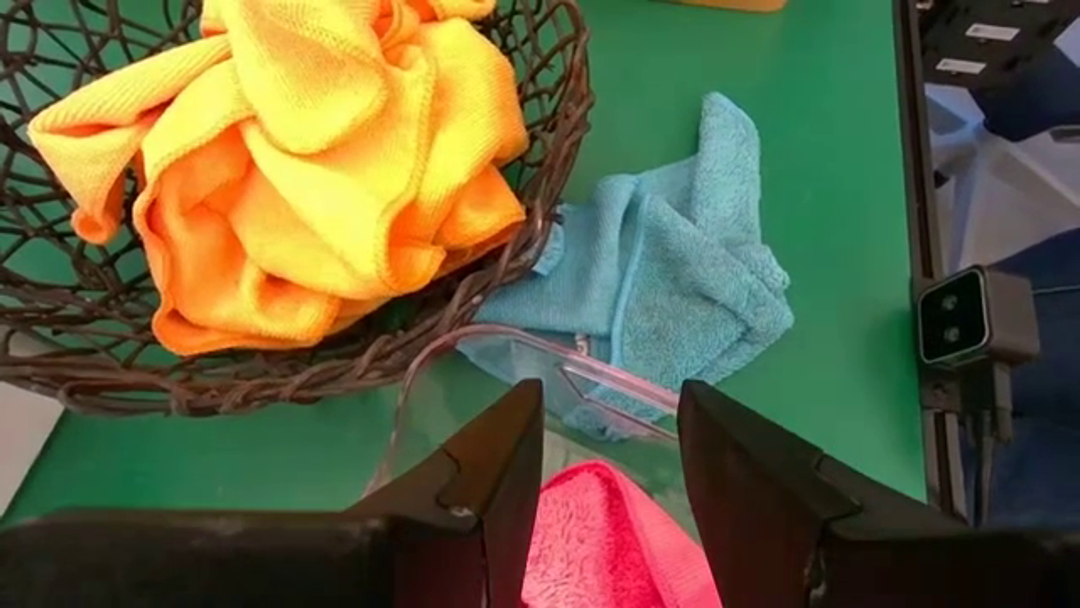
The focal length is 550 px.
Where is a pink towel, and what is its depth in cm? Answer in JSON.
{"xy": [613, 554], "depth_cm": 25.3}
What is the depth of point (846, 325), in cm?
31.7
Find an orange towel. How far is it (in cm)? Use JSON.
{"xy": [316, 129], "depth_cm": 22.0}
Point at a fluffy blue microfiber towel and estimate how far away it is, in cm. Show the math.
Pixel: (653, 286)
Endpoints: (594, 194), (731, 373)
Span in the image = √((731 - 594)² + (373 - 194)²) = 225 px
Physical span ≈ 12.5 cm
Depth = focal length · physical span / span in the image = 550 · 12.5 / 225 = 30.6 cm
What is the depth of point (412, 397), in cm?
29.7
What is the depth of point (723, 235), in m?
0.32
